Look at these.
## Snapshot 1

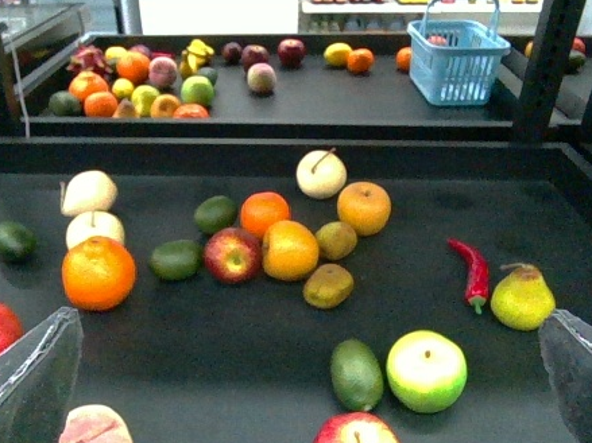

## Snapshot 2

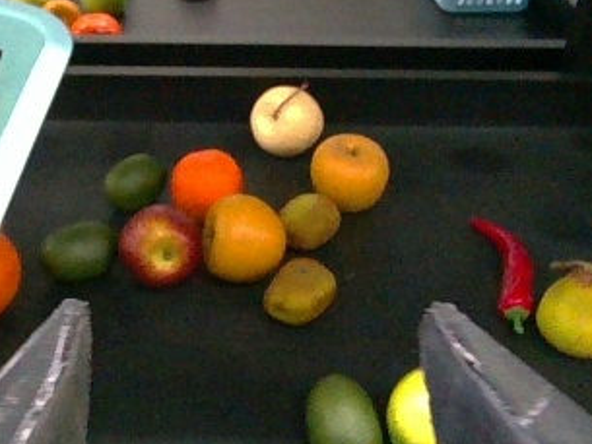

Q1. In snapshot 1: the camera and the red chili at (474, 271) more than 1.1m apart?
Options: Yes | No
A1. No

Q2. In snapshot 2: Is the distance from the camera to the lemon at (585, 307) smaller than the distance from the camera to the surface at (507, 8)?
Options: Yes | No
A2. Yes

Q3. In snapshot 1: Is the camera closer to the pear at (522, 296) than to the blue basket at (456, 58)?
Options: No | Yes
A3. Yes

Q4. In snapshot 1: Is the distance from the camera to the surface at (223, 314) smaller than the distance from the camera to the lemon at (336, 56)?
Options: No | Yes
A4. Yes

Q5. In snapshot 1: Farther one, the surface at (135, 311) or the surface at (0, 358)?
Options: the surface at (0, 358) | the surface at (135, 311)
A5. the surface at (135, 311)

